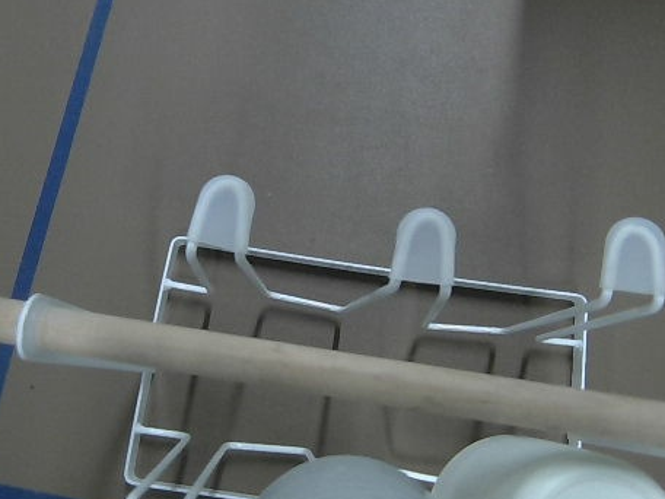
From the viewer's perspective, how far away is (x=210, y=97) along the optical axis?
0.402 metres

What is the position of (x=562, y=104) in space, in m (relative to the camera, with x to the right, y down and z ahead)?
(0.136, -0.086, 0.405)

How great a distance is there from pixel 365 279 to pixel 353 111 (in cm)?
10.2

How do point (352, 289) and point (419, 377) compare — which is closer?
point (419, 377)

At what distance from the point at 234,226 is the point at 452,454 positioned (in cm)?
20.4

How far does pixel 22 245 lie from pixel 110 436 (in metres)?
0.120

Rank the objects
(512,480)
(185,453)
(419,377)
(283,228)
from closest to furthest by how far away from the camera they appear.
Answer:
(419,377)
(512,480)
(185,453)
(283,228)

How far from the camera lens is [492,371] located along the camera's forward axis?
369 mm

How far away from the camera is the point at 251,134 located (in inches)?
15.64

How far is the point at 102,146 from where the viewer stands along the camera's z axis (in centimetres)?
39.4

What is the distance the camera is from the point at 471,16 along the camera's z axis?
41.7 centimetres

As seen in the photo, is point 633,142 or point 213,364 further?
point 633,142

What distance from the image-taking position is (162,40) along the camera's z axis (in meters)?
0.409

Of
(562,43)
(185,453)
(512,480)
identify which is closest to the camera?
(512,480)

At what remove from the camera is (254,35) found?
411 millimetres

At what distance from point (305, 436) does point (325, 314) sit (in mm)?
66

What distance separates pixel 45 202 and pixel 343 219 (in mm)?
173

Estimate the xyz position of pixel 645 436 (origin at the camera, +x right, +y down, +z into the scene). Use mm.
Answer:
(88, 53, 194)

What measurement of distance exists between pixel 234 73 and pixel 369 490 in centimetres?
29.8

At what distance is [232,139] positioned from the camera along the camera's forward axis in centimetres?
39.6

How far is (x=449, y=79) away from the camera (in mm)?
407

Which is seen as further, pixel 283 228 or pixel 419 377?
pixel 283 228

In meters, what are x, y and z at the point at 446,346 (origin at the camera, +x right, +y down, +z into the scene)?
(0.062, 0.053, 0.371)
